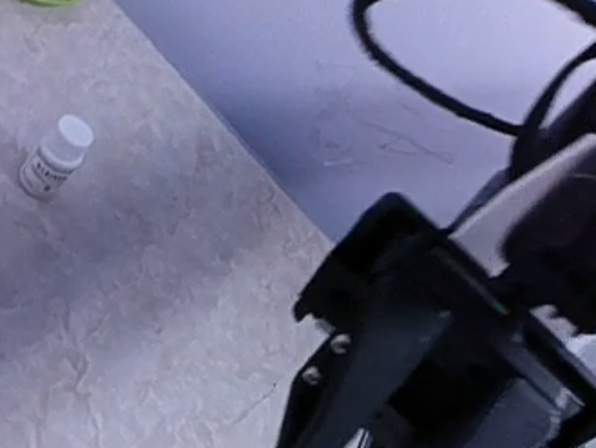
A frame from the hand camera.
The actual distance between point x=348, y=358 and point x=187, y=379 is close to 31 cm.
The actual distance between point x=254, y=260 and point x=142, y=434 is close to 24 cm.
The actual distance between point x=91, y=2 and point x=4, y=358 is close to 45 cm.
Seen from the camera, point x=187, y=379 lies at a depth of 45 cm.
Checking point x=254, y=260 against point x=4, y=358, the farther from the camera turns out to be point x=254, y=260.
